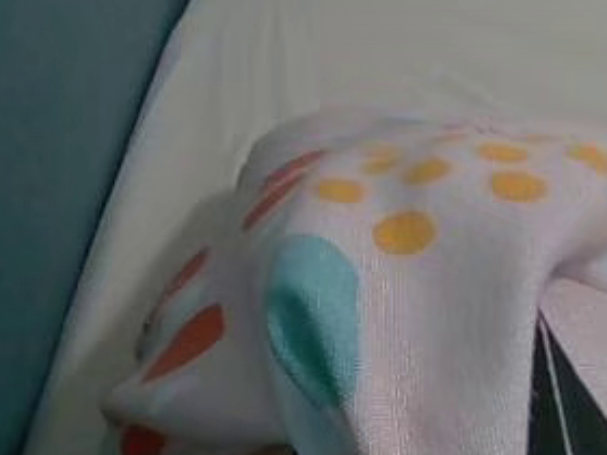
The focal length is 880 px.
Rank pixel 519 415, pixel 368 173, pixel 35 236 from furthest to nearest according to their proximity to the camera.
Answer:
pixel 35 236
pixel 368 173
pixel 519 415

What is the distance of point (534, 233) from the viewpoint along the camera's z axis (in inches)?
3.61

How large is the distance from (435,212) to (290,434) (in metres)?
0.03

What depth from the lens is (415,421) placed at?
0.07m

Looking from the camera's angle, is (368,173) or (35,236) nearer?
(368,173)

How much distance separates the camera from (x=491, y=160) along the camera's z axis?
10.3 cm

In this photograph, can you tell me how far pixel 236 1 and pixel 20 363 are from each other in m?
0.53

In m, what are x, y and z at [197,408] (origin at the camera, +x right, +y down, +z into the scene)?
(-0.014, 0.023, 0.115)

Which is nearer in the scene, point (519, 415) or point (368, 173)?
point (519, 415)

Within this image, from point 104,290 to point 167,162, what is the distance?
0.14 m

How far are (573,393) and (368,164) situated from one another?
0.04 meters

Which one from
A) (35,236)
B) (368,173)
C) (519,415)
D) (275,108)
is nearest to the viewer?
(519,415)

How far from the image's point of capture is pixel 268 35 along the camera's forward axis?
817mm

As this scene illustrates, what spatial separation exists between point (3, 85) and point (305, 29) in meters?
0.46

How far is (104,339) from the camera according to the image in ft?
1.64

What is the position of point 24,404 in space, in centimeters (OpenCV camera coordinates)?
(-13.7, 8.7, 44.3)

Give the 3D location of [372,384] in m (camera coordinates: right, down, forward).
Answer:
(0.006, 0.013, 0.074)

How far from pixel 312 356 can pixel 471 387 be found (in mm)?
14

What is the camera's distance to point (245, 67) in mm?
769

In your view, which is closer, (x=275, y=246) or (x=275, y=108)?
(x=275, y=246)

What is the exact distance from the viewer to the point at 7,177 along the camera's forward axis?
0.41 metres

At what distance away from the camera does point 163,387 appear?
12.7 cm

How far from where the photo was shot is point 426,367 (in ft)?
0.25
